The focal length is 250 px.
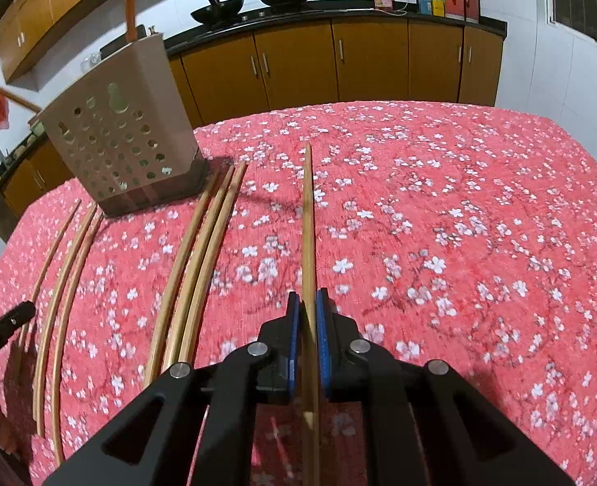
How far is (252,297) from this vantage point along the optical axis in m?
0.14

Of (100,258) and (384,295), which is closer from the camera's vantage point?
(384,295)

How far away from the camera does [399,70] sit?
104.9cm

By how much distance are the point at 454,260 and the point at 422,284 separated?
0.092 ft

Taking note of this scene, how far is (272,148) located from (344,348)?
208 millimetres

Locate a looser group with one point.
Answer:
(63, 280)

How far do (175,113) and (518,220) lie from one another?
0.948 ft

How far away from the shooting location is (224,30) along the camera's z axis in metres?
0.84

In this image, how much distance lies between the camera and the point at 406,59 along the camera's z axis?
995 mm

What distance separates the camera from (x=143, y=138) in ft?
0.52

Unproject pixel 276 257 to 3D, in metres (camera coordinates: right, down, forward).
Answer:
(-0.014, 0.009, 0.153)

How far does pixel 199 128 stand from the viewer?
30.6cm

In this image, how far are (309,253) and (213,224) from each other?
0.08 meters

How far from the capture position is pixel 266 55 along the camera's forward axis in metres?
0.97

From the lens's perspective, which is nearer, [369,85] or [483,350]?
[483,350]

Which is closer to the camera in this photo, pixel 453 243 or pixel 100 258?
pixel 453 243

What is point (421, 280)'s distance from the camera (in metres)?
0.13

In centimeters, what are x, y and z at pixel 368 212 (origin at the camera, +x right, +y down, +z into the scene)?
(4.8, -2.1, 16.6)
